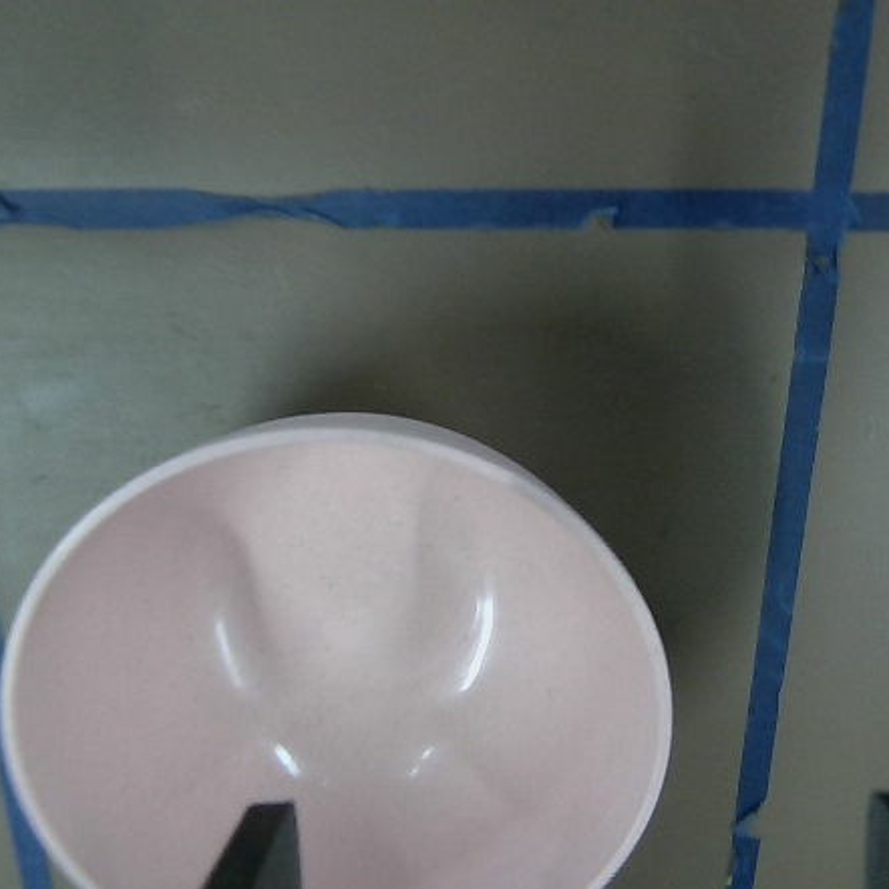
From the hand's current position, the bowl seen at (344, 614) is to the left.
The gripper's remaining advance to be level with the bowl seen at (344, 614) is 0.113 metres.
